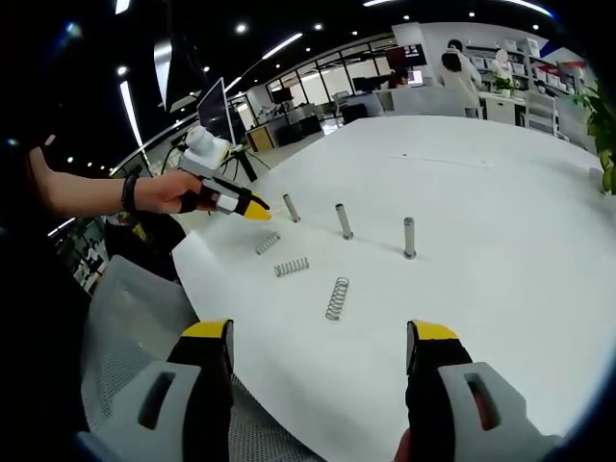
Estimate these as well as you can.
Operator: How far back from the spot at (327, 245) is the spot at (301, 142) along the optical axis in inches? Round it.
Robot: Behind the spot at (327, 245), at a greater camera distance, sits the spot at (301, 142), by 158 inches.
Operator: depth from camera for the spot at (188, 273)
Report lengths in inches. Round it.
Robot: The range from the camera to the spot at (188, 273) is 15 inches.
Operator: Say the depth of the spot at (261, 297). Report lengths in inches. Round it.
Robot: The estimated depth of the spot at (261, 297) from the camera is 11 inches.
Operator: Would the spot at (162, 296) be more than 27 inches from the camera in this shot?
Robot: No
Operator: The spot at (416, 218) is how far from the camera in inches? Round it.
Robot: The distance from the camera to the spot at (416, 218) is 12 inches.
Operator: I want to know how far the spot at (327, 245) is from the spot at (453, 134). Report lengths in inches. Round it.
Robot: The 3D distance between the spot at (327, 245) and the spot at (453, 134) comes to 25 inches.
